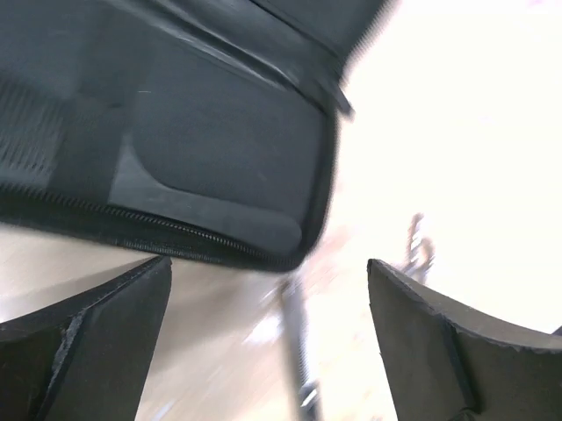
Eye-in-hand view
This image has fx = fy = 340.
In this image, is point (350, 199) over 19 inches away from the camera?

No

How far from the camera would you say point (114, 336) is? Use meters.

0.099 meters

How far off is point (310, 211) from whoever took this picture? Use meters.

0.179 meters

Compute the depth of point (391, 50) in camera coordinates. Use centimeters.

21.8 centimeters

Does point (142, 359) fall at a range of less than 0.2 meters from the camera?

Yes

